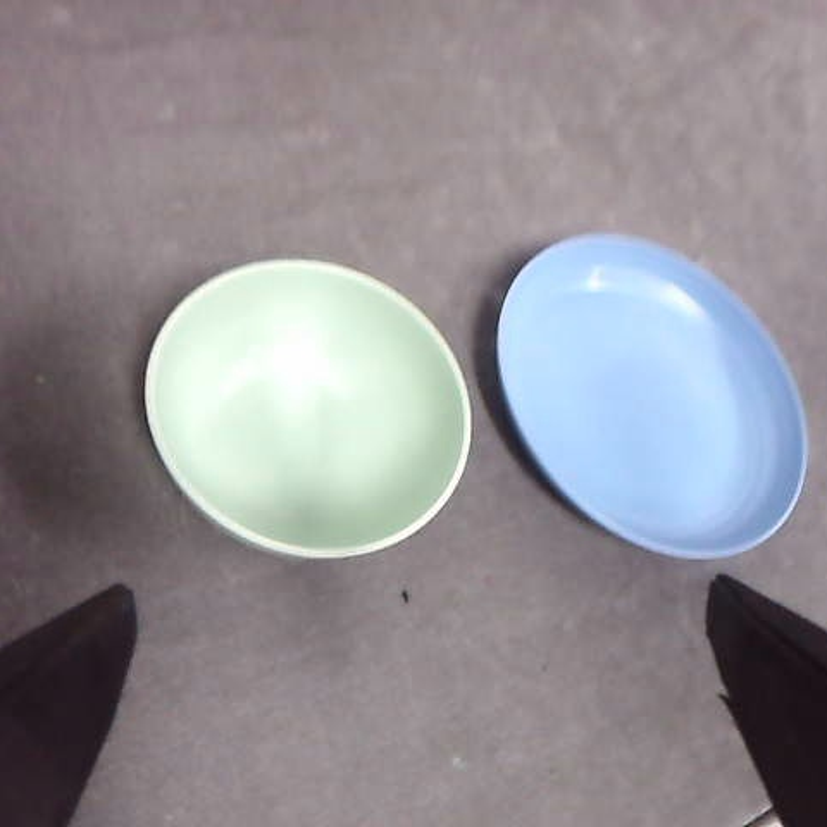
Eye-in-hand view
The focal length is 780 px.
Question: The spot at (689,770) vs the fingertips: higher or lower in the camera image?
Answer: lower

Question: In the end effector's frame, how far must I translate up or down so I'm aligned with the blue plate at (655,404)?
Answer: down by 0.083 m

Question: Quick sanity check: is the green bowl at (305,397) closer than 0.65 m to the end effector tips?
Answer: yep

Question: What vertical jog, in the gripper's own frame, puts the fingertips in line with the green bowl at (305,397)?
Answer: down by 0.053 m

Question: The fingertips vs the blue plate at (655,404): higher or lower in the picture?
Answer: lower

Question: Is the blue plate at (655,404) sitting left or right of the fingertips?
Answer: right

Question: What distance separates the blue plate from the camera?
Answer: 0.456 m

